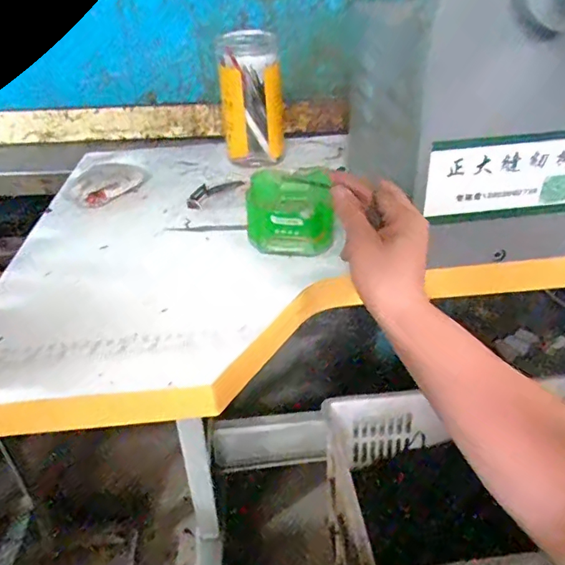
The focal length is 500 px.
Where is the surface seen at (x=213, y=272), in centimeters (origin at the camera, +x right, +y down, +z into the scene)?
(-7.2, -1.1, 51.8)

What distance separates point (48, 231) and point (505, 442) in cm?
51.0

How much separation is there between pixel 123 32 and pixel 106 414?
0.761 m

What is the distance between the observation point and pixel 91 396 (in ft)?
1.218

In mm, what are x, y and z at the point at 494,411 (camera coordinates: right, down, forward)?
(166, 101, 387)

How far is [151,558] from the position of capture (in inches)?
38.44

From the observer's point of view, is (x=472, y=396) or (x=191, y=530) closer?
(x=472, y=396)

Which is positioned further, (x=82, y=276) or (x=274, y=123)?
(x=274, y=123)

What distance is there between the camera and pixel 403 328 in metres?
0.393

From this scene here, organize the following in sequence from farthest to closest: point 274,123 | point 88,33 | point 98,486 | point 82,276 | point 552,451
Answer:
point 98,486 → point 88,33 → point 274,123 → point 82,276 → point 552,451

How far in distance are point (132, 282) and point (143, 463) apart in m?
0.720

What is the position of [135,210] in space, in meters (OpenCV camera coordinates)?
(-0.184, -0.090, 0.621)

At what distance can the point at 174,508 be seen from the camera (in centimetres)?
106.0

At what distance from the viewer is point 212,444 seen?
96.6cm

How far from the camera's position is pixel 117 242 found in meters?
0.556

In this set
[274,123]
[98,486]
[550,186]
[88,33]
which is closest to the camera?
[550,186]

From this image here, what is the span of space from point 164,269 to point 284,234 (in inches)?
5.29

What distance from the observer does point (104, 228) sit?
22.65 inches

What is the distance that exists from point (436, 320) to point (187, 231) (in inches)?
12.10

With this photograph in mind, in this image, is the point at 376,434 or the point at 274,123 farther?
the point at 376,434

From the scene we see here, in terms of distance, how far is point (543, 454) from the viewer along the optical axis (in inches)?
14.63

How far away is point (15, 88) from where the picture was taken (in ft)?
3.051

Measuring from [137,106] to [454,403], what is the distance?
2.704 feet
